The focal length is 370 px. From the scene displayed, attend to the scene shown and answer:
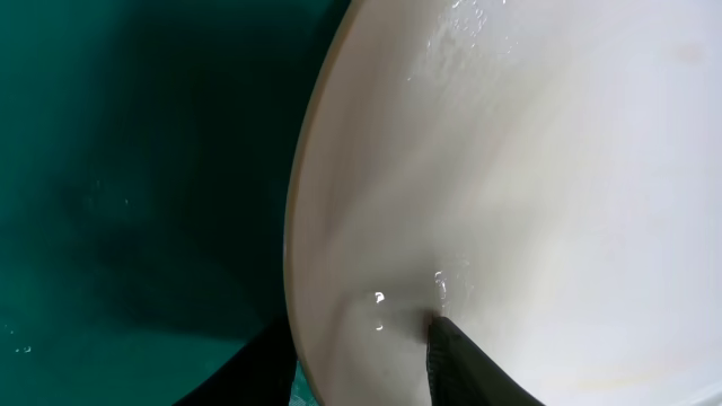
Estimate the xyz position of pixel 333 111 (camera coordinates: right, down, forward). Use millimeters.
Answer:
(-7, -20, 80)

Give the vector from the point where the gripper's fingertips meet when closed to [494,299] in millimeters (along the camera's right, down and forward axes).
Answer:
(39, -6, 11)

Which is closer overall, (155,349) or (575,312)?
(155,349)

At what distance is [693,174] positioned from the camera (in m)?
0.103

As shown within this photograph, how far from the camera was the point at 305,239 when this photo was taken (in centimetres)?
8.6

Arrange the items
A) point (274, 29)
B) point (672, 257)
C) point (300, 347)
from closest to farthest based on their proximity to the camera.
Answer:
1. point (274, 29)
2. point (300, 347)
3. point (672, 257)

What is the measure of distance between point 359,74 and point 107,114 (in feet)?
0.170

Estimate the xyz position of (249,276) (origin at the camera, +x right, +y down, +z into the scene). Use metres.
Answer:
(-0.028, 0.018, 0.089)

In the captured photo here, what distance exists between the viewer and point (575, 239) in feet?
0.349

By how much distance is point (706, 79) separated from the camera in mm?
93

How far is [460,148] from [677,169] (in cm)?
6.6

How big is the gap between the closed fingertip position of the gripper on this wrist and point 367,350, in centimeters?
0.8

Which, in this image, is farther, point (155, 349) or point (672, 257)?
point (672, 257)

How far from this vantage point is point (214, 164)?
79mm

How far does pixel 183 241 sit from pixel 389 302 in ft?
0.175

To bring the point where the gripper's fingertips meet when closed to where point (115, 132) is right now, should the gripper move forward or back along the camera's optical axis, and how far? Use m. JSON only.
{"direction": "back", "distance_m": 0.021}

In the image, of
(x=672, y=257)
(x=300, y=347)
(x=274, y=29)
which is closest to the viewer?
(x=274, y=29)

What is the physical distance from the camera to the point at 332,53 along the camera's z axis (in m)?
0.076

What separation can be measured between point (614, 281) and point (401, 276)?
2.78 inches

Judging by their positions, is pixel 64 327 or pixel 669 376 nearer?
pixel 64 327

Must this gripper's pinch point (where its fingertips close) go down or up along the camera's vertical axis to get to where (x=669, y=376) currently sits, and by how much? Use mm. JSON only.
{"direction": "down", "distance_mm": 27}

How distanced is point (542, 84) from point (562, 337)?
0.261 ft

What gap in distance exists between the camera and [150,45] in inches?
2.75

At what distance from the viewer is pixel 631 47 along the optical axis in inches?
3.49

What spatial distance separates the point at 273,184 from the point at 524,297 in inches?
3.13

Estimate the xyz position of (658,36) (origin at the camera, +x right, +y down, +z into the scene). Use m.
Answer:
(0.072, -0.041, 0.089)

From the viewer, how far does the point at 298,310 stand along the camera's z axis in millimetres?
90
